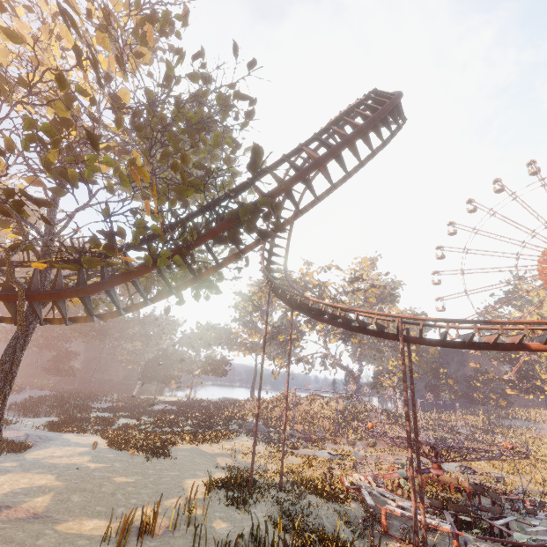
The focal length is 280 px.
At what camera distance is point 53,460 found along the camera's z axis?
55.0 ft

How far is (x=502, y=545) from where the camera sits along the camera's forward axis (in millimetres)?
14317

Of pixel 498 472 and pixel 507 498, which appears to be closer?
pixel 507 498

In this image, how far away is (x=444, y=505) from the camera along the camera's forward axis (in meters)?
17.2

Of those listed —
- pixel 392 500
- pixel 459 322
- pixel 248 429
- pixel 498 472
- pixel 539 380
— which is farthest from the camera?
pixel 539 380

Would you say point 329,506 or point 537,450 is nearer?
point 329,506

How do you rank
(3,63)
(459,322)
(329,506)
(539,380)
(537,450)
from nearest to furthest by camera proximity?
1. (3,63)
2. (459,322)
3. (329,506)
4. (537,450)
5. (539,380)

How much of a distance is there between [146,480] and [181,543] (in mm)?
6410

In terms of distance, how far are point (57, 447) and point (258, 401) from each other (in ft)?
49.1

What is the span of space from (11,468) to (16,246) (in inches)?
583

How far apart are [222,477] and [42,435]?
15.7 metres

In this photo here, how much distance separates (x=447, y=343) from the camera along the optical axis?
12.4 m

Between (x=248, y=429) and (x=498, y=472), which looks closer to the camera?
(x=498, y=472)

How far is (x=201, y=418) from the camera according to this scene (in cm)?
3735

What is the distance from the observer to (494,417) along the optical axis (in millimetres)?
67819

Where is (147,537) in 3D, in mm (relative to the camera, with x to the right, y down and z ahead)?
(-4615, 9646, 10339)

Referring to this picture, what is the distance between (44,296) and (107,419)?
28.8 meters

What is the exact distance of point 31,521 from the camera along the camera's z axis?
1018 centimetres

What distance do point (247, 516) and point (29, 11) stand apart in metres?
22.2

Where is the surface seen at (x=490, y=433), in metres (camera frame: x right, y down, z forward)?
(42.25, 31.22, 55.83)

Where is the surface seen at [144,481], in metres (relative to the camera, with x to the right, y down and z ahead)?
(-6.98, 11.17, 15.19)

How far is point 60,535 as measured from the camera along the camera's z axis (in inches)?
380

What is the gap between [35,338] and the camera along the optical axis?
65.9 meters
